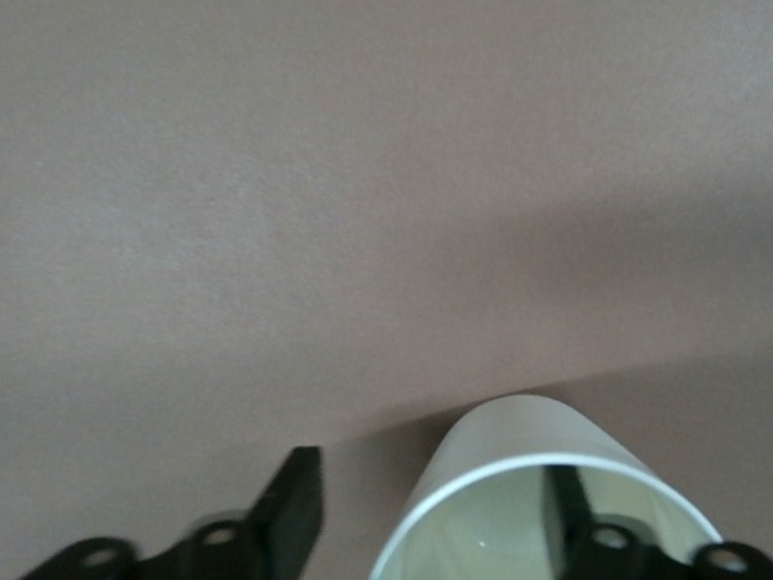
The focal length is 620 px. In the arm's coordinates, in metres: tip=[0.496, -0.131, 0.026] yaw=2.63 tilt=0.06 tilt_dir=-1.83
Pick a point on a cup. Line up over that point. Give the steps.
Cup: pixel (461, 572)
Spot straight below the gripper: (439, 457)
Offset right in the picture ~ 0.007 m
Offset up in the picture ~ -0.031 m
Picture right, in the arm's axes = (cos(yaw), sin(yaw)) = (cos(2.63), sin(2.63)) = (-0.872, 0.490)
Picture up, in the arm's axes = (-sin(yaw), cos(yaw)) = (-0.490, -0.872)
Move = offset right * picture right + offset up * picture up = 0.007 * (-0.872, 0.490) + (-0.031) * (-0.490, -0.872) = (0.009, 0.030) m
Target = tip + move = (0.496, -0.131) + (0.009, 0.030) = (0.505, -0.101) m
Distance to move = sqrt(0.009**2 + 0.030**2) = 0.031 m
Lined up already (within 0.02 m)? 0.031 >= 0.02, so no
